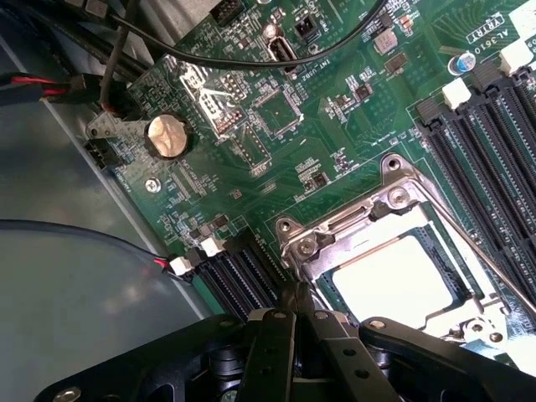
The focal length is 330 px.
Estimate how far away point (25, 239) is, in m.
0.119
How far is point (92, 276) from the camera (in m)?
0.135
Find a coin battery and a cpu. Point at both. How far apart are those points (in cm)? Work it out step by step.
Coin battery: pixel (166, 136), depth: about 15.5 cm
Cpu: pixel (393, 282), depth: about 14.8 cm
Offset in the image plane: about 12.4 cm
Depth offset = 15.5 - 14.8 = 0.7 cm
Total distance = sqrt(offset in the image plane^2 + depth offset^2) = sqrt(12.4^2 + 0.7^2) = 12.4 cm
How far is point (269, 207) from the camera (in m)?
0.159
